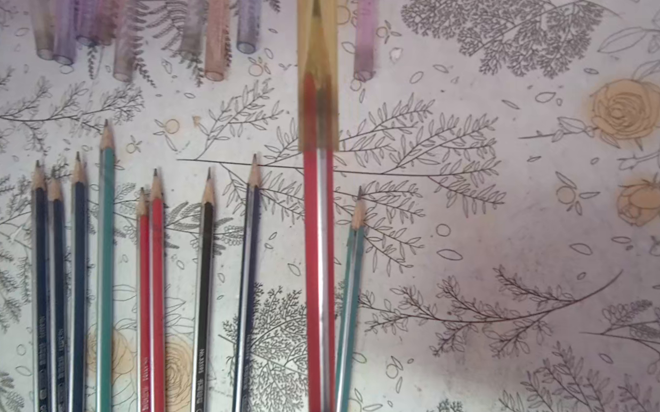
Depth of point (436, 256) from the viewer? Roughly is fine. 17 cm.
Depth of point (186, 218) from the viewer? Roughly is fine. 20 cm.
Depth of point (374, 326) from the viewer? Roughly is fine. 17 cm.
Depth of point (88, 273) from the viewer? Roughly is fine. 20 cm.
